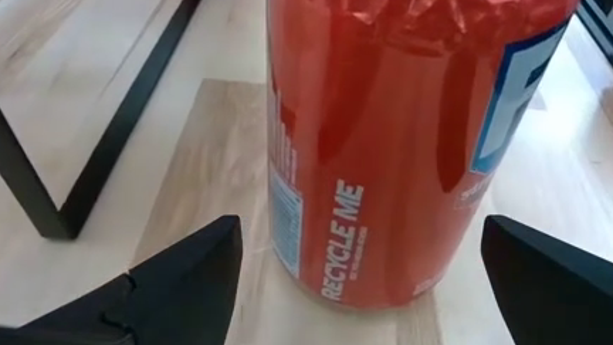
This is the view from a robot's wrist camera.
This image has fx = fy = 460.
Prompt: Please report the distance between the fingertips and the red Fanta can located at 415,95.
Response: 38 millimeters.

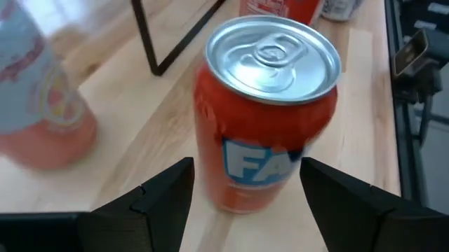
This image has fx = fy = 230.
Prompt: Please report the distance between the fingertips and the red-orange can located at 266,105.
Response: 37 millimeters.

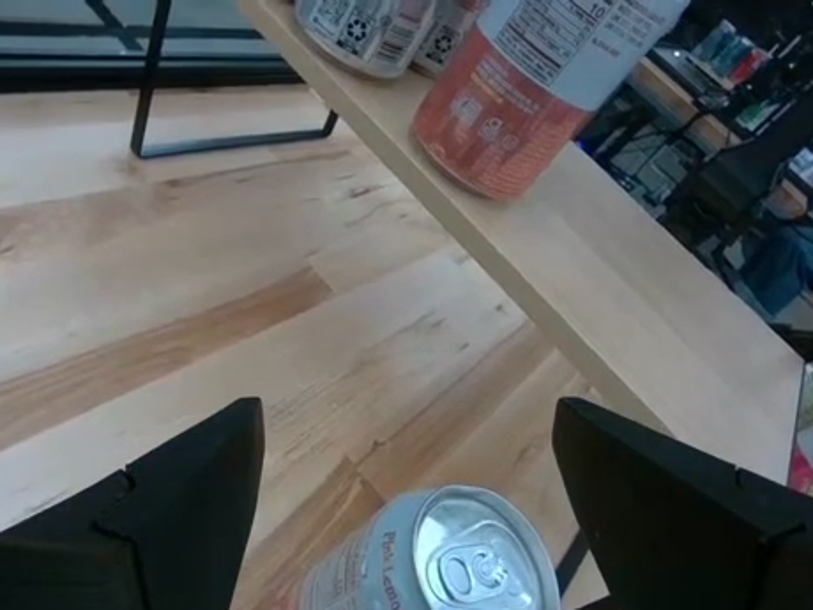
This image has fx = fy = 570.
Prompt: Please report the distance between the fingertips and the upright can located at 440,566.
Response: 77 millimeters.

